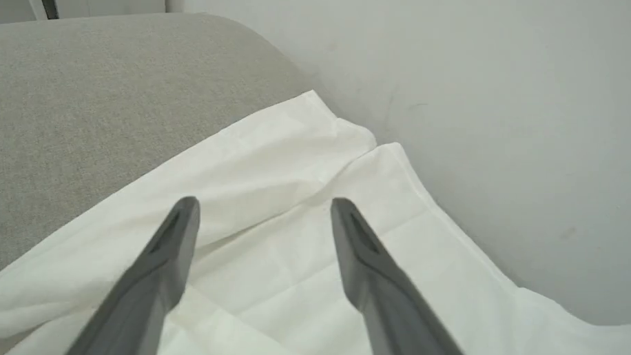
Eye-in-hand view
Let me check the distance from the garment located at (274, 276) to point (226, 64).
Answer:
25.3 cm
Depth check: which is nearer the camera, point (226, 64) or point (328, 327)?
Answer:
point (328, 327)
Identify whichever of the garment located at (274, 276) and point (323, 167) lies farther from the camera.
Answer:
point (323, 167)
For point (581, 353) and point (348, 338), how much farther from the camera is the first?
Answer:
5.4 cm
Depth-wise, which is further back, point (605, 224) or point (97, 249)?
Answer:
point (605, 224)
